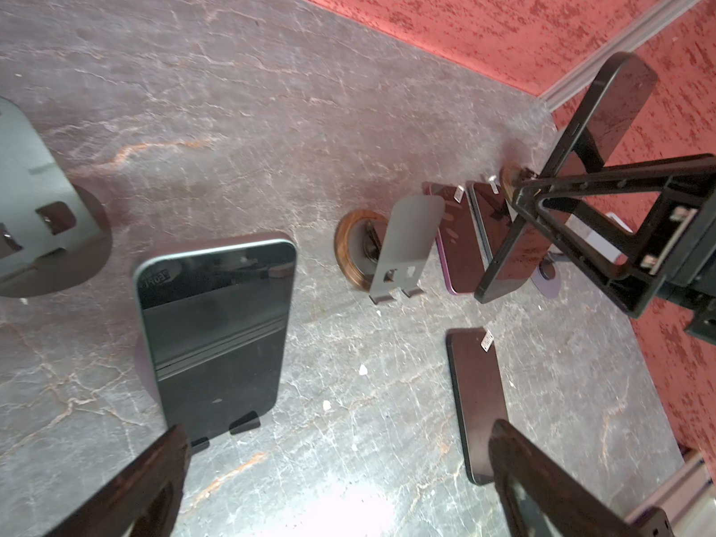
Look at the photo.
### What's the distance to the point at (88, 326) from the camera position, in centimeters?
20.4 centimeters

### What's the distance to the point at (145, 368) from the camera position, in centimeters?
21.3 centimeters

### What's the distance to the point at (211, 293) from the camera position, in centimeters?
13.3 centimeters

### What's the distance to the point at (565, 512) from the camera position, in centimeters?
6.8 centimeters

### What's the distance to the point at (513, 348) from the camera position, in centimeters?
42.3 centimeters

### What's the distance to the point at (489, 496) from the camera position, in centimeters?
33.3 centimeters

